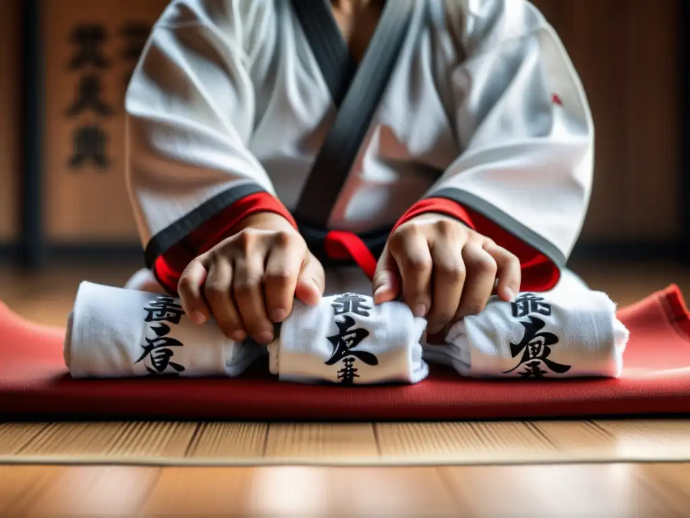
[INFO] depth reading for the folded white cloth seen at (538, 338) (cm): 78.6
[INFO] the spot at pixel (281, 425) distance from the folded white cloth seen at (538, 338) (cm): 18.5
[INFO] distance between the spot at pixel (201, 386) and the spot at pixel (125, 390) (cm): 5.1
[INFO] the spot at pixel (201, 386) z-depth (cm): 77.9
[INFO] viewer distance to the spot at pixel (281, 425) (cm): 75.8
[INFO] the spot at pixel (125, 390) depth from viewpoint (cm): 77.4
